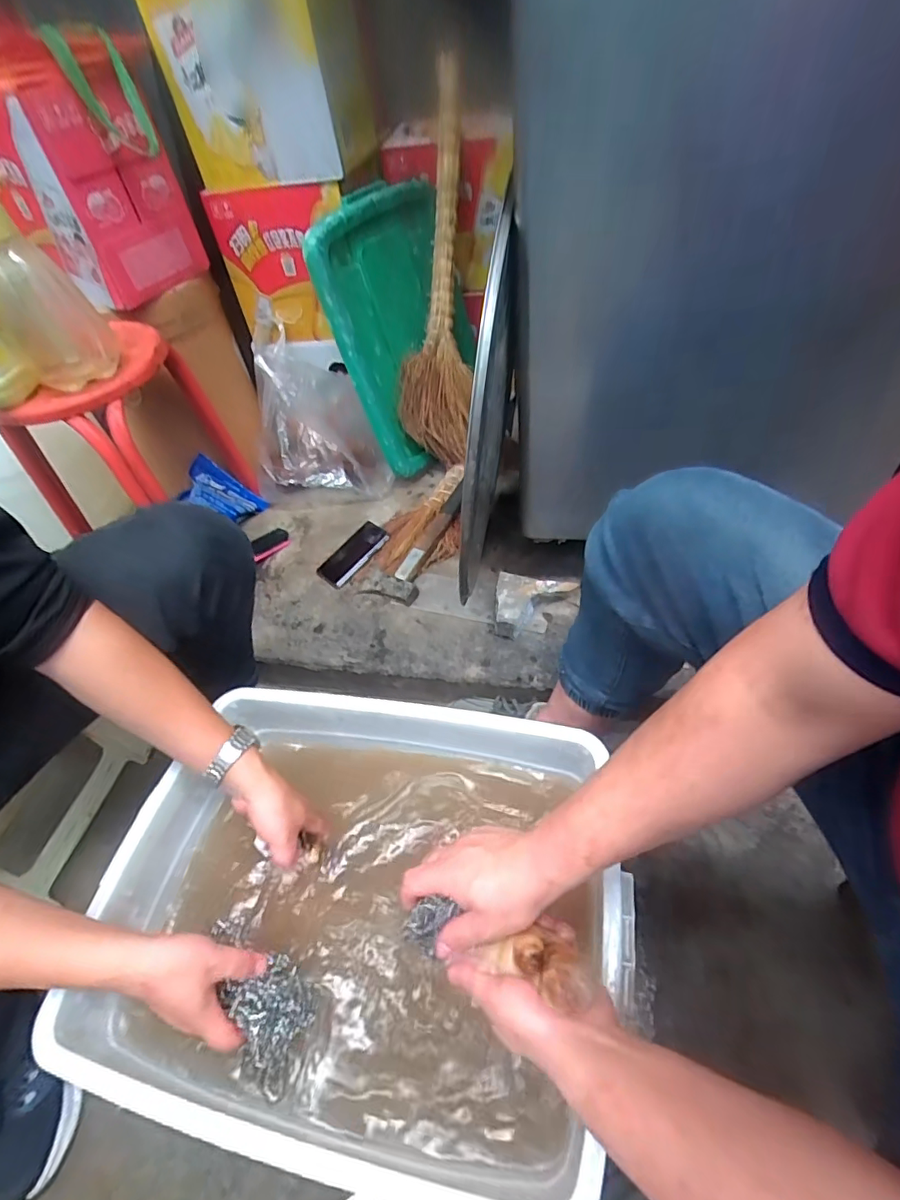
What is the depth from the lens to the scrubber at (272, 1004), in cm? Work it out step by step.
Opposite edges: (230, 980), (277, 1059)
Physical size parallel to the image plane ≈ 9.0 cm
Size in pixels = √((277 − 230)² + (1059 − 980)²) = 92 px
Focal length ≈ 540 px
Depth = focal length × physical size / size in pixels = 540 × 9.0 / 92 = 52.8 cm
